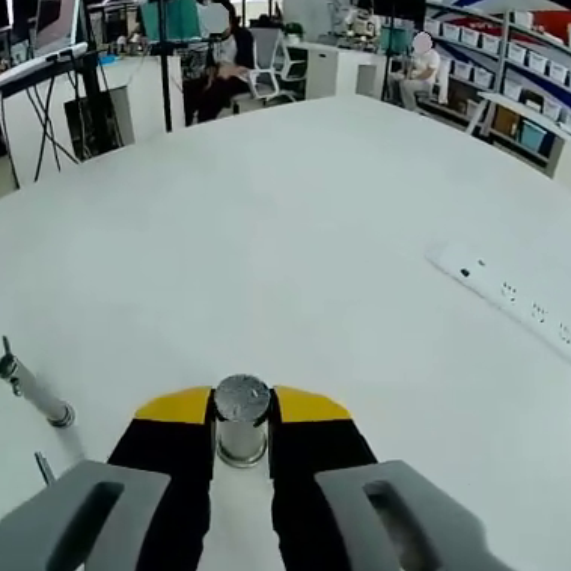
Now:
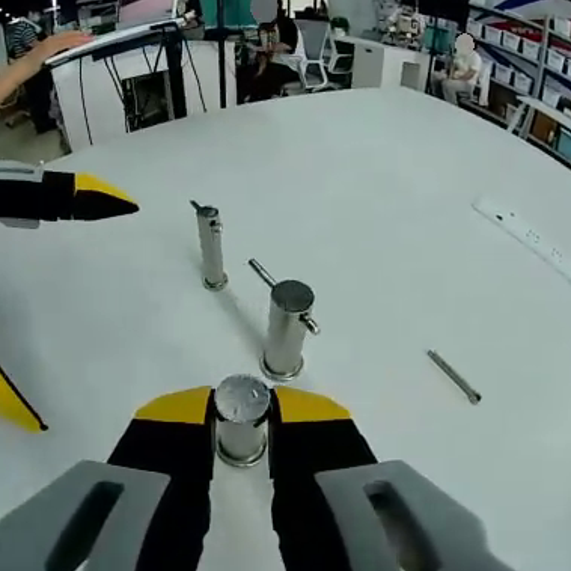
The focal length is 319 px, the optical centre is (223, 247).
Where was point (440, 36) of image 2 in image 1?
[397, 37]
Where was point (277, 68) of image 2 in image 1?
[226, 80]
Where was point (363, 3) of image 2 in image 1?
[319, 7]
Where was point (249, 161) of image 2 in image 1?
[139, 221]
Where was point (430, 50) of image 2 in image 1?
[386, 51]
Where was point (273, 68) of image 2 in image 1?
[221, 80]
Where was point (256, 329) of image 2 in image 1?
hidden
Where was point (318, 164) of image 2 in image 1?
[223, 219]
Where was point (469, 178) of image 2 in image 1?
[425, 211]
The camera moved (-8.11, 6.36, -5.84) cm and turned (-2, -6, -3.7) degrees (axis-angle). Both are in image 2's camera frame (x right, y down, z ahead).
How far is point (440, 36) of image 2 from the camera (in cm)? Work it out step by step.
Same point in image 1: (397, 37)
Lens distortion: too large to triangulate
Depth by eye ≈ 237.3 cm
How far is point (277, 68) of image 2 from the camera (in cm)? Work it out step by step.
Same point in image 1: (226, 80)
Lens distortion: too large to triangulate
Depth by eye ≈ 204.3 cm
